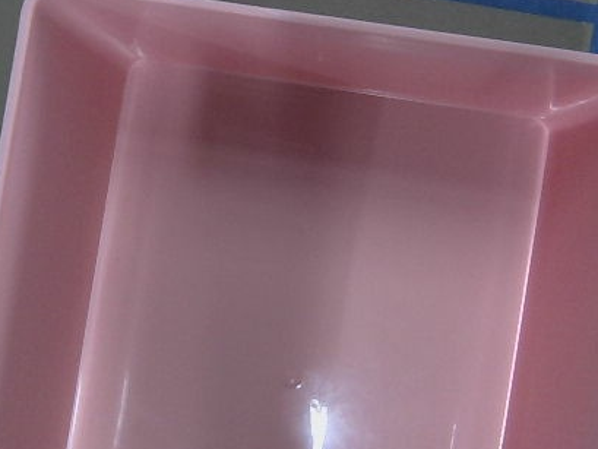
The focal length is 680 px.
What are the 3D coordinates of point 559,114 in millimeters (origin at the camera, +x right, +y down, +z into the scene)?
(128, -54, 330)

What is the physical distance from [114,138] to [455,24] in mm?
188

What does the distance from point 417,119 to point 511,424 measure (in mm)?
162

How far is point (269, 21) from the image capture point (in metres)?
0.256

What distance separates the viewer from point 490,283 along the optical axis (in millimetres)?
349

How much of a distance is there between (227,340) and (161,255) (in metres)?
0.056

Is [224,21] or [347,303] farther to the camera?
[347,303]

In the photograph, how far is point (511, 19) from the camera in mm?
345

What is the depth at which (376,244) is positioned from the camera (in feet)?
1.152

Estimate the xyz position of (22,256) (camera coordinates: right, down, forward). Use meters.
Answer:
(-0.114, 0.013, 0.281)

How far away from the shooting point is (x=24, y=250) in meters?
0.281

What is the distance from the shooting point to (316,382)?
356 mm

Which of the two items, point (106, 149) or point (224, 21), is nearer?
point (224, 21)

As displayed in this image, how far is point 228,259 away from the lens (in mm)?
355

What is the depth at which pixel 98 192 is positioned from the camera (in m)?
0.343

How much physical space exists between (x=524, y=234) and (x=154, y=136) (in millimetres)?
198

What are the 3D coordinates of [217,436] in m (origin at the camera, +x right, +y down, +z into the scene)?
(-0.043, 0.110, 0.360)

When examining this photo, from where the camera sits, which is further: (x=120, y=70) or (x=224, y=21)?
(x=120, y=70)

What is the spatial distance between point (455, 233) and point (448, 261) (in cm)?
1.5

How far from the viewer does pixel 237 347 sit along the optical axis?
357 mm

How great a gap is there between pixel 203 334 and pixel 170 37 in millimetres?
153
